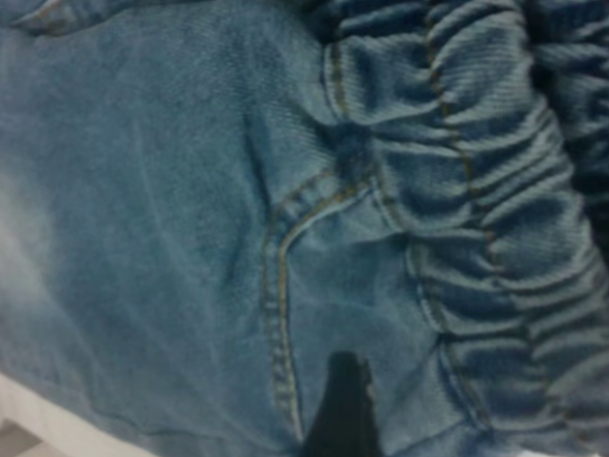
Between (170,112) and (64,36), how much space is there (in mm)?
49

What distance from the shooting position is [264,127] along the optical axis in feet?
0.497

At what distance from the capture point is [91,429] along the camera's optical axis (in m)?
0.339

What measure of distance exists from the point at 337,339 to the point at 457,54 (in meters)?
0.086

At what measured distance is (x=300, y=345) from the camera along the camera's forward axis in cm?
18.4

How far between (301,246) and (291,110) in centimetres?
3.7

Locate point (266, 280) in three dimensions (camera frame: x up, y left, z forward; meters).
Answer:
(-0.015, 0.011, 0.178)

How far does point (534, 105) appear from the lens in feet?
0.370

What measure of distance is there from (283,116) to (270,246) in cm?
3.9

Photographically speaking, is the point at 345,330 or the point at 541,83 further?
the point at 345,330

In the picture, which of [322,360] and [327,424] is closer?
[327,424]

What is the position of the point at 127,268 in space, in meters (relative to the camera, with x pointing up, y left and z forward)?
(-0.015, 0.065, 0.230)

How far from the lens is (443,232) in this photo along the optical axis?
134mm

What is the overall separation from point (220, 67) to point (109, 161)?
7.4cm

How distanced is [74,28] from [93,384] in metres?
0.164

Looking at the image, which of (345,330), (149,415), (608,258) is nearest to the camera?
(608,258)

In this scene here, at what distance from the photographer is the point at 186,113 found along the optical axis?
16.9cm

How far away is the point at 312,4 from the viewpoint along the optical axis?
0.133 metres

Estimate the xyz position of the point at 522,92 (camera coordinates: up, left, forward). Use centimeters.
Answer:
(2.4, -3.8, 11.2)

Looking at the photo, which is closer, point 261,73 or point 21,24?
point 261,73

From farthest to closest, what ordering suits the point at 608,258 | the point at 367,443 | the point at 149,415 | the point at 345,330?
1. the point at 149,415
2. the point at 345,330
3. the point at 608,258
4. the point at 367,443

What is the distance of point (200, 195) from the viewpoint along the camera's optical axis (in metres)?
0.181

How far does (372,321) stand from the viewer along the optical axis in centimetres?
16.2
